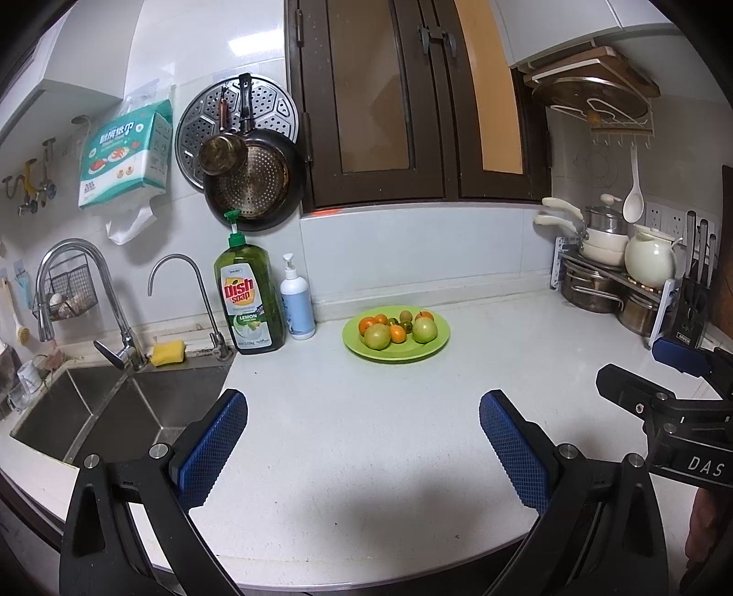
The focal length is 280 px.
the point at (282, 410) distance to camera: 0.411 metres.
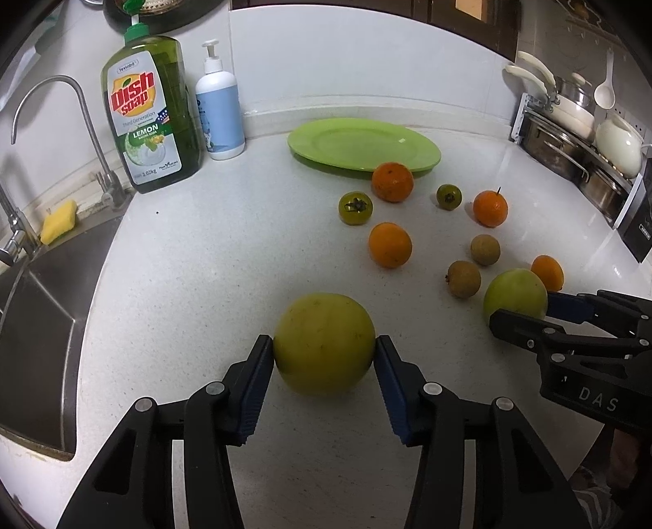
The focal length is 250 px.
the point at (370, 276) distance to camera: 0.184 metres.
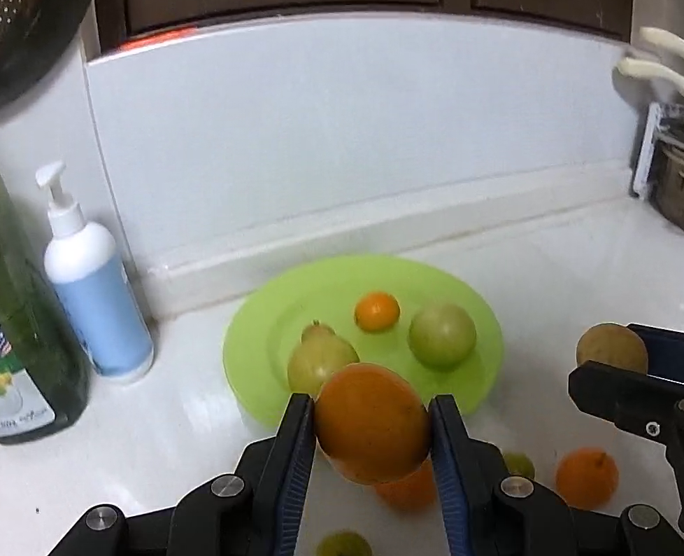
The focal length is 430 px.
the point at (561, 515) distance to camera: 0.063 metres.
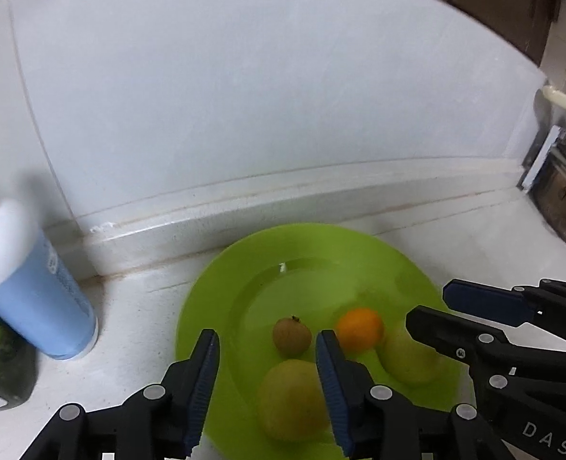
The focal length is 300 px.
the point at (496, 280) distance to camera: 0.279 metres.
